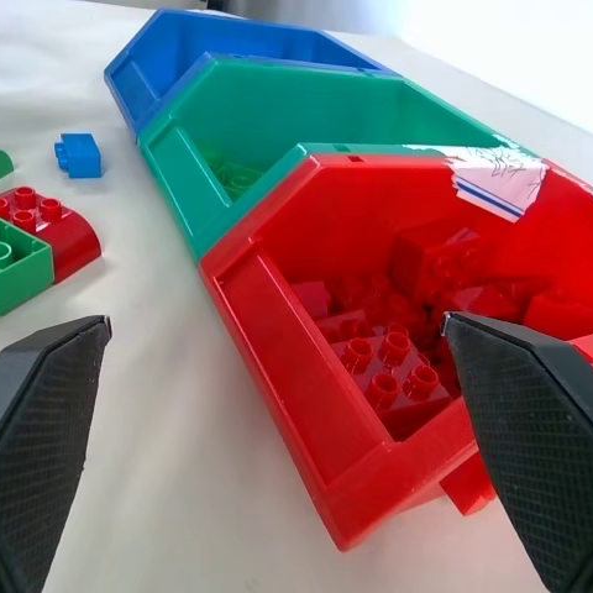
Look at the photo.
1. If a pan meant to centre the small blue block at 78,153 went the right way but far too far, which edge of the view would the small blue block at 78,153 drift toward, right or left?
right
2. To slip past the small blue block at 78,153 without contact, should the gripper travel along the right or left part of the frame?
right
